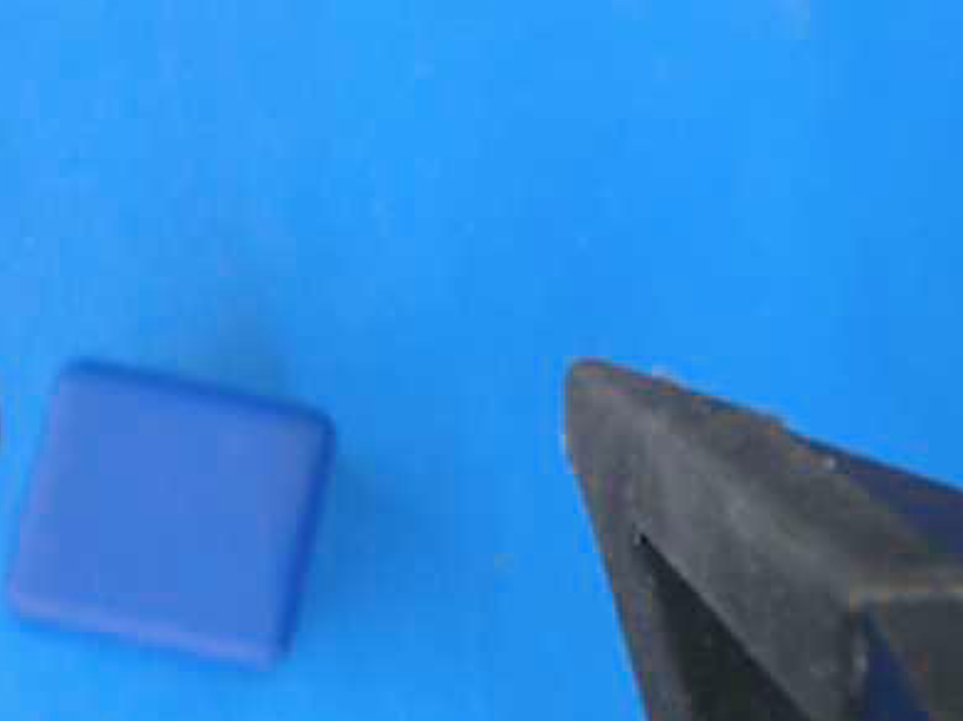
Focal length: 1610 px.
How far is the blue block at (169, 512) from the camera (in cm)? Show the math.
Real span ≈ 3.8 cm
Opposite edges: (34, 483), (309, 543)
Span in the image = √((309 - 34)² + (543 - 483)²) = 281 px
Depth = focal length × real span / span in the image = 1610 × 3.8 / 281 = 21.8 cm
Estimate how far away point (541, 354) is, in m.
0.268
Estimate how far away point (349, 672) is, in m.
0.258
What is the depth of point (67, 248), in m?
0.268
